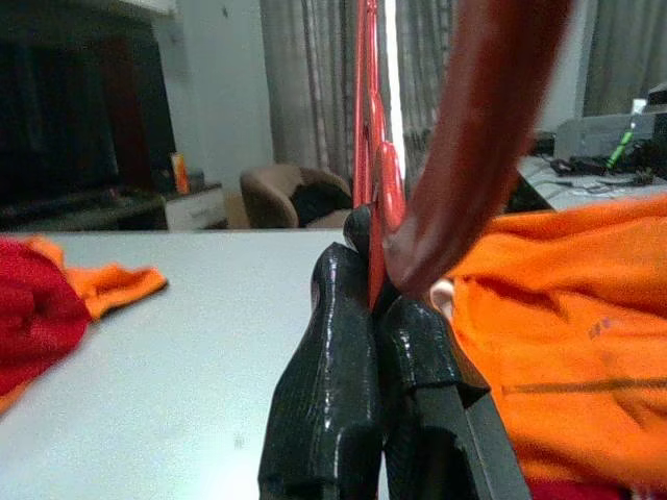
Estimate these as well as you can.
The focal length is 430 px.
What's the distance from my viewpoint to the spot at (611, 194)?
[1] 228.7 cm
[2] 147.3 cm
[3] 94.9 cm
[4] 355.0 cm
[3]
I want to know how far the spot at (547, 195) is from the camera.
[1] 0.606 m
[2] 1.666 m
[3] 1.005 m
[3]
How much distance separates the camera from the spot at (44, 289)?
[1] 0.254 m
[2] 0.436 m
[2]
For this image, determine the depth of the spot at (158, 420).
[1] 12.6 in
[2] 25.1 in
[1]
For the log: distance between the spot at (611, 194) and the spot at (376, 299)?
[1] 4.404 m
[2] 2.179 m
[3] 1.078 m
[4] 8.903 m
[3]
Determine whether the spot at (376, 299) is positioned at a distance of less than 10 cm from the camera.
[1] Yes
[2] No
[1]
